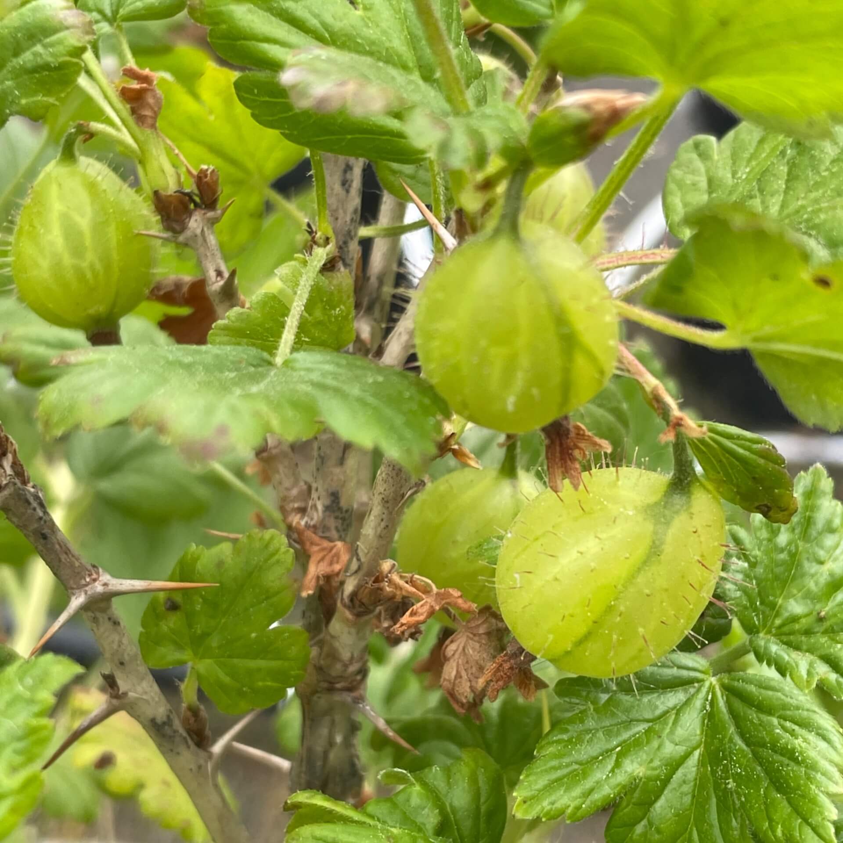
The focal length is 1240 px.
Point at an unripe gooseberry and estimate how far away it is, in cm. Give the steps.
Position in the image: (610, 569)
Edges: (509, 626), (722, 506)
Size in pixels = √((722 − 509)² + (626 − 506)²) = 244 px
True size ≈ 2.1 cm
Distance = focal length × true size ÷ size in pixels = 1240 × 2.1 ÷ 244 = 10.7 cm
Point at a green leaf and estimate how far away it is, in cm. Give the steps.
Position in the image: (244, 400)
Edges: (45, 390), (443, 410)
Size in pixels = √((443 − 45)² + (410 − 390)²) = 399 px
True size ≈ 3.0 cm
Distance = focal length × true size ÷ size in pixels = 1240 × 3.0 ÷ 399 = 9.3 cm
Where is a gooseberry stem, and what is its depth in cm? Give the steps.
Position in the image: (625, 168)
Edges: (576, 240), (675, 95)
Size in pixels = √((675 − 576)² + (240 − 95)²) = 176 px
True size ≈ 1.4 cm
Distance = focal length × true size ÷ size in pixels = 1240 × 1.4 ÷ 176 = 9.9 cm
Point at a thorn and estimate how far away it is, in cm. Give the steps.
Position in the image: (107, 592)
Edges: (33, 647), (217, 583)
Size in pixels = √((217 − 33)² + (647 − 583)²) = 195 px
True size ≈ 1.8 cm
Distance = focal length × true size ÷ size in pixels = 1240 × 1.8 ÷ 195 = 11.4 cm
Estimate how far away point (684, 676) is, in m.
0.122
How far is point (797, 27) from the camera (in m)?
0.086
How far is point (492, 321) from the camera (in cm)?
8.8
